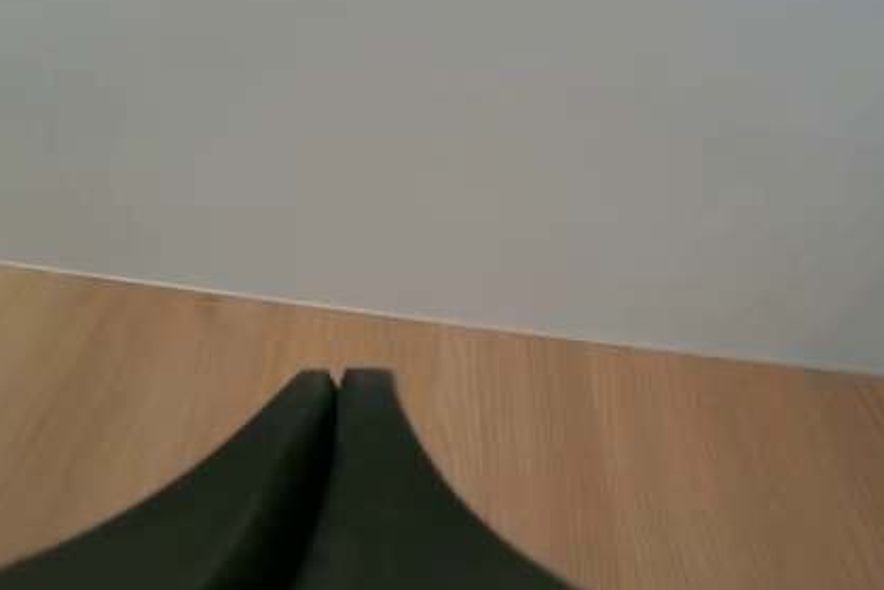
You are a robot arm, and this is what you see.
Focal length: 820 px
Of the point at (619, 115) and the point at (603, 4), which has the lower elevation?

The point at (619, 115).

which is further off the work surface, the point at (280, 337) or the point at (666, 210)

The point at (666, 210).

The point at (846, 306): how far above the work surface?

Roughly 0.047 m.

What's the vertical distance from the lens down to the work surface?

Roughly 0.312 m.

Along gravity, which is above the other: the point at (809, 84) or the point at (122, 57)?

The point at (809, 84).

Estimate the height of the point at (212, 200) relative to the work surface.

Roughly 0.062 m.

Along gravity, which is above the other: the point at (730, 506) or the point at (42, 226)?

The point at (42, 226).

